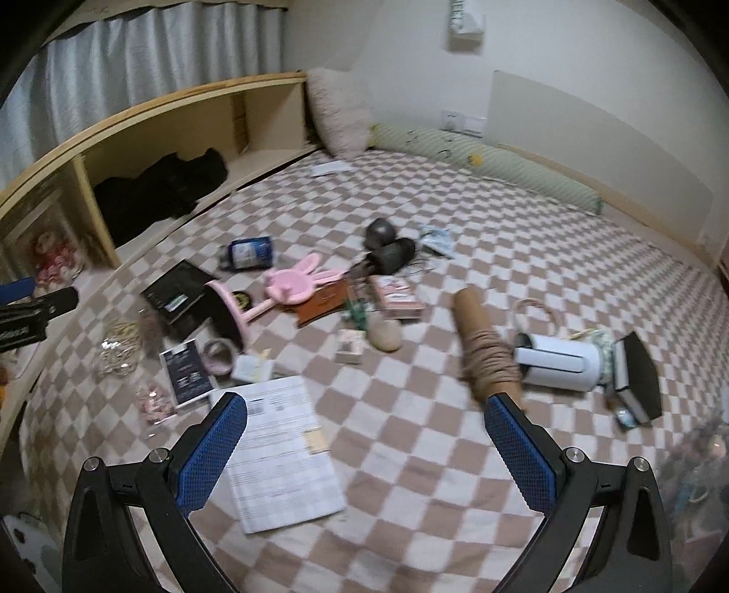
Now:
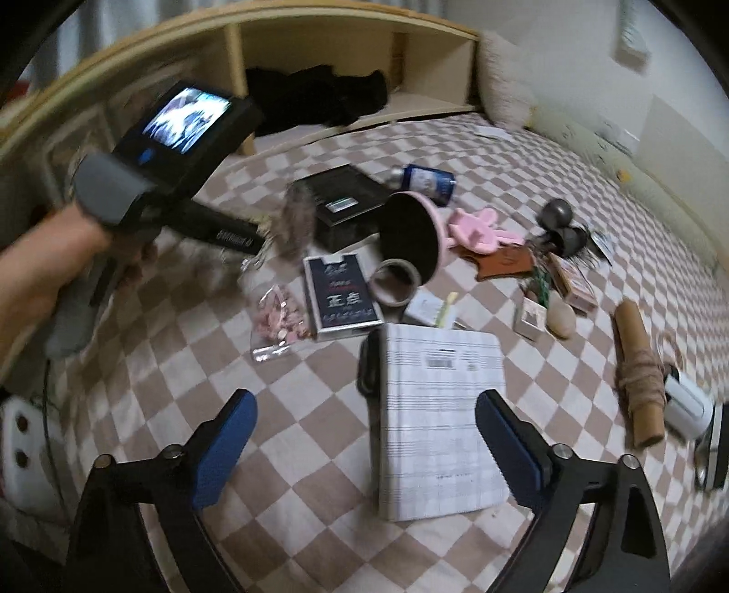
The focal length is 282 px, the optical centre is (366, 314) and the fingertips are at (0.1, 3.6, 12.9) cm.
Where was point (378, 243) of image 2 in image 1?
[213, 324]
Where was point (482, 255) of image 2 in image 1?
[299, 304]
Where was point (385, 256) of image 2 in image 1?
[219, 334]
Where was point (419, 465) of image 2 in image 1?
[255, 489]
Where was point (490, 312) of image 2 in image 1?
[311, 352]
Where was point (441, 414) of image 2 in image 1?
[261, 449]
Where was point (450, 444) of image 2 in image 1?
[275, 470]
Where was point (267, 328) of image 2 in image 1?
[146, 414]
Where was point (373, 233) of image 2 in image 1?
[208, 317]
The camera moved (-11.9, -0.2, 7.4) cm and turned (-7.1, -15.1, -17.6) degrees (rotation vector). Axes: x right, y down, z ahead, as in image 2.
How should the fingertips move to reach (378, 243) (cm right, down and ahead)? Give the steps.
In image 1: (213, 324)
Lens distortion: too large to triangulate
Estimated depth ≈ 32.6 cm
Right of the camera = (x − centre x) × depth ÷ focal length = (378 − 366) × 32.6 ÷ 282 = 1.4 cm
Down from the camera = (y − centre y) × depth ÷ focal length = (243 − 314) × 32.6 ÷ 282 = -8.2 cm
From the fingertips = (right, down, depth) − fingertips = (1.4, -8.2, 32.6) − (0.1, 3.6, 12.9) = (1.3, -11.8, 19.7) cm
Would closing now pinch that exact spot? no
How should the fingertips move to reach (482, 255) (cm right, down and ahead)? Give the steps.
In image 1: (299, 304)
Lens distortion: too large to triangulate
Estimated depth ≈ 32.5 cm
Right of the camera ≈ 14.5 cm
Down from the camera ≈ -7.3 cm
From the fingertips = (right, down, depth) − fingertips = (14.5, -7.3, 32.5) − (0.1, 3.6, 12.9) = (14.4, -10.9, 19.6) cm
Would closing now pinch that exact spot? no
